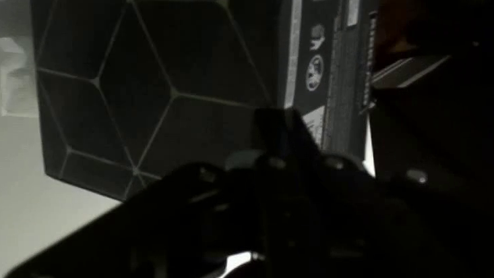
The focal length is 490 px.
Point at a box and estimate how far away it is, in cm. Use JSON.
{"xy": [153, 48], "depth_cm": 19.5}
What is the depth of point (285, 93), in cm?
17.0
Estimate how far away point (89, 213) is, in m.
0.35
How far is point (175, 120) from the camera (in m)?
0.20
